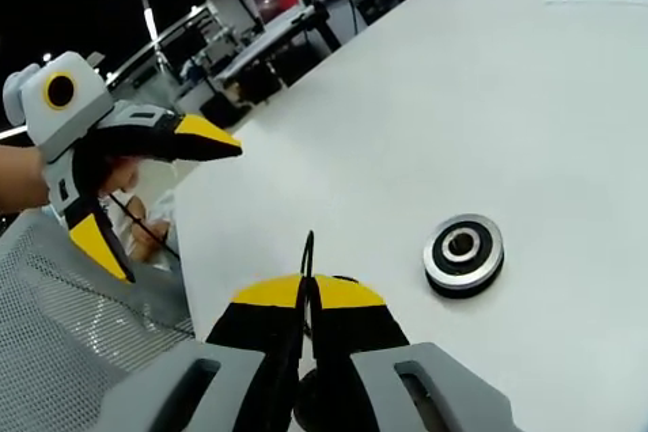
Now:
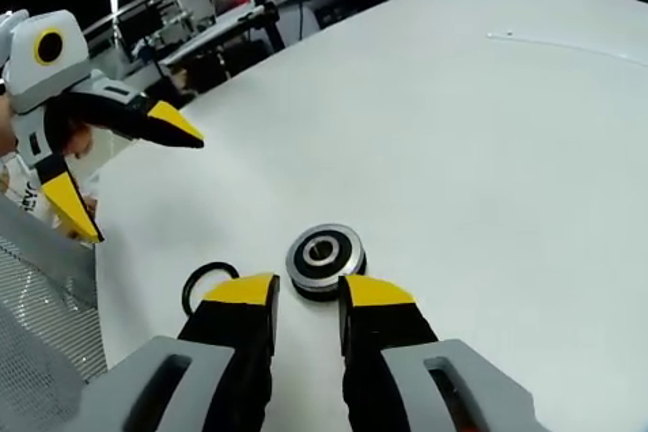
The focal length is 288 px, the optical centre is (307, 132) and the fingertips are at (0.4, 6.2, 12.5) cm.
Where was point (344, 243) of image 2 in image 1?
[483, 235]
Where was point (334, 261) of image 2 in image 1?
[476, 255]
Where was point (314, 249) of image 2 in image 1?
[452, 243]
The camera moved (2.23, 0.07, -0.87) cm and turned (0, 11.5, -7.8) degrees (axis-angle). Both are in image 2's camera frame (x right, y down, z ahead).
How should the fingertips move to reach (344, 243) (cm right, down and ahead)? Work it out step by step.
Match in image 1: (483, 235)
Lens distortion: too large to triangulate
Depth ≈ 13.8 cm
Right of the camera ≈ 1.9 cm
Down from the camera ≈ 5.7 cm
From the fingertips = (right, down, depth) - fingertips = (1.9, 5.7, 13.8) - (0.4, 6.2, 12.5) = (1.5, -0.5, 1.3) cm
If I closed now, would that point be between the fingertips? maybe
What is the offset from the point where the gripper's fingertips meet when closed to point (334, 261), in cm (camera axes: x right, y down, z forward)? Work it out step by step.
Match in image 1: (476, 255)
Lens distortion: too large to triangulate
Depth ≈ 13.1 cm
Right of the camera ≈ 1.3 cm
Down from the camera ≈ 6.3 cm
From the fingertips = (right, down, depth) - fingertips = (1.3, 6.3, 13.1) - (0.4, 6.2, 12.5) = (0.9, 0.1, 0.6) cm
If I closed now, would that point be between the fingertips? maybe
